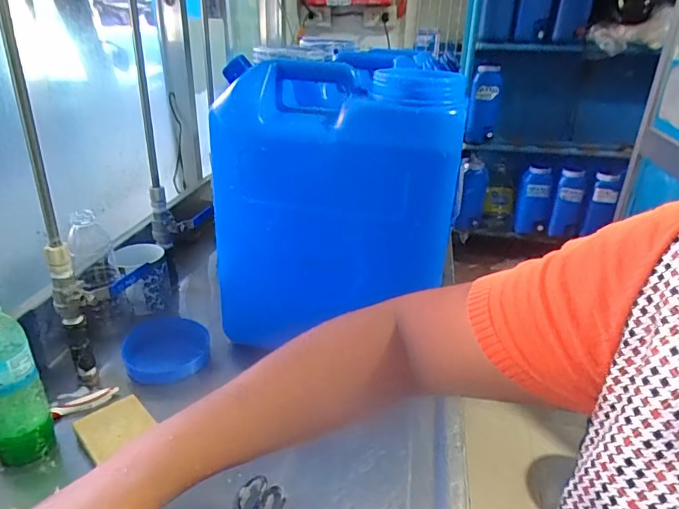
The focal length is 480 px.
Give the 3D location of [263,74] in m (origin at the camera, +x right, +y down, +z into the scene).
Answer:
(-0.093, -0.221, 0.589)

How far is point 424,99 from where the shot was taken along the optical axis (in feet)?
1.83

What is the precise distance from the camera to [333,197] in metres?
0.59

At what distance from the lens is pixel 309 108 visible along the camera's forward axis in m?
0.69

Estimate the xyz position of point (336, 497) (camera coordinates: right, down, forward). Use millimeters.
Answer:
(-4, 275, 541)

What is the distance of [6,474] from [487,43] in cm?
274.0

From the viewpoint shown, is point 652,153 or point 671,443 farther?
point 652,153

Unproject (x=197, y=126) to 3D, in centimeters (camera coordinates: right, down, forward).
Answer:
(-37.2, -33.5, 125.4)

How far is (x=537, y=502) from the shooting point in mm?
1492

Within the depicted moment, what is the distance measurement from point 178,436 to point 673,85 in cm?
204.0

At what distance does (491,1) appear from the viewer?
8.307 feet

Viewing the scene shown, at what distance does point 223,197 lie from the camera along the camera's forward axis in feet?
2.08

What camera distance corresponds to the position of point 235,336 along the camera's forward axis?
0.74 meters

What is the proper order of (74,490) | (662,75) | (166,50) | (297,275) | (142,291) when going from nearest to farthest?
(74,490)
(297,275)
(142,291)
(166,50)
(662,75)

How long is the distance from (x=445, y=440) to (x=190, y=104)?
3.364 ft

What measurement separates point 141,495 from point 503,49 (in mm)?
2861

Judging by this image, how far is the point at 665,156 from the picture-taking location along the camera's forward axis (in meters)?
1.82

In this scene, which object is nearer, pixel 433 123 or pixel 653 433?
pixel 653 433

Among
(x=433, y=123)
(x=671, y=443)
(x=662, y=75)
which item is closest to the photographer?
(x=671, y=443)

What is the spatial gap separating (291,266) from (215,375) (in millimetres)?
216

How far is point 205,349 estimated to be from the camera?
725 mm

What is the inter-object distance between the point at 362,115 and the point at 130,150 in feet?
2.11

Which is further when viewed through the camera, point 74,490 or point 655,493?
point 74,490
